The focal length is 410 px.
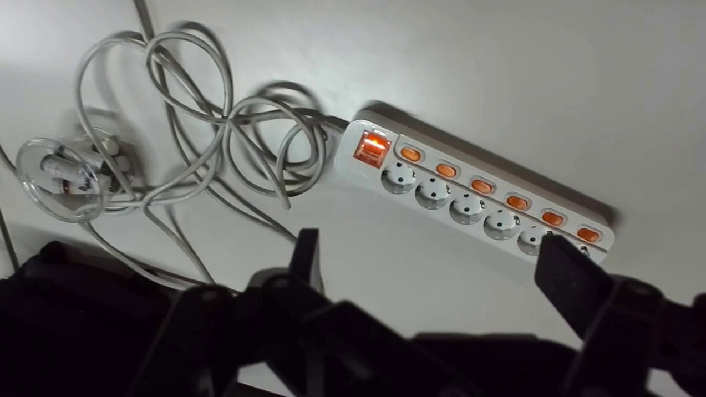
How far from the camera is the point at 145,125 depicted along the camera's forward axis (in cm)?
53.3

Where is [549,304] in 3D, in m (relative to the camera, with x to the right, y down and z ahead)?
(0.261, 0.141, 0.540)

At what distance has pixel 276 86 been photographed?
1.556 ft

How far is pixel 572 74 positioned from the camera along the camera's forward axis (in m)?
0.405

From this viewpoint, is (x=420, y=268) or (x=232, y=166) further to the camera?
(x=420, y=268)

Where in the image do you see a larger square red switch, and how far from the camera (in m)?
(373,148), 0.441 m

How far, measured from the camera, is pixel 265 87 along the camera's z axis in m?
0.478

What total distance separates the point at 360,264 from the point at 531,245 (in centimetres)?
22.4

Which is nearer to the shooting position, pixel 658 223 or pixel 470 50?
pixel 470 50

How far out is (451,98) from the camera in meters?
0.439

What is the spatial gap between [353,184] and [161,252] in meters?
0.341

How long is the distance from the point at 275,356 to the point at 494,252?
1.474 ft

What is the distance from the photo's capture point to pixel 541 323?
556 millimetres

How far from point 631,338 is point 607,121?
40.2cm

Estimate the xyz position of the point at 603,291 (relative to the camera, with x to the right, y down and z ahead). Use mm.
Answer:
(76, 28, 123)

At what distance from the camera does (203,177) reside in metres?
0.549

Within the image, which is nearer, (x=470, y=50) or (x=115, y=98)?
(x=470, y=50)

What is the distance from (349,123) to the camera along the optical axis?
476 mm
